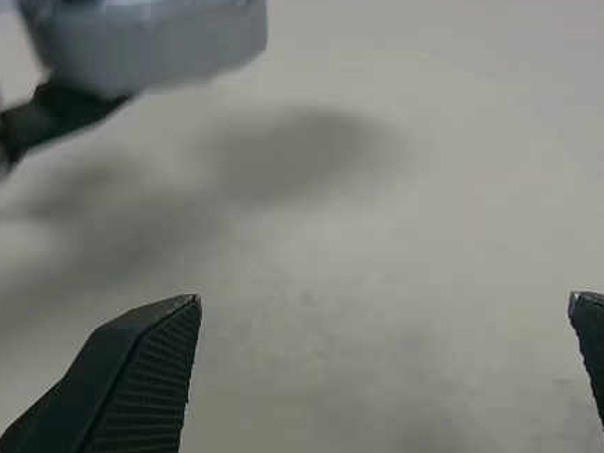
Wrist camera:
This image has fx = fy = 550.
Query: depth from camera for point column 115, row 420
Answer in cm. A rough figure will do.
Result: about 7 centimeters
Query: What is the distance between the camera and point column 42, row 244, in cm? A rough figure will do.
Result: about 27 centimeters
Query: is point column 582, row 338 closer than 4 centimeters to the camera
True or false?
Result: false
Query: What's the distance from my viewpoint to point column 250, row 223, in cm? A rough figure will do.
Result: about 26 centimeters
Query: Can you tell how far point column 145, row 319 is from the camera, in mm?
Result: about 84 millimeters
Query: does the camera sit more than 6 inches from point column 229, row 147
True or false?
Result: true
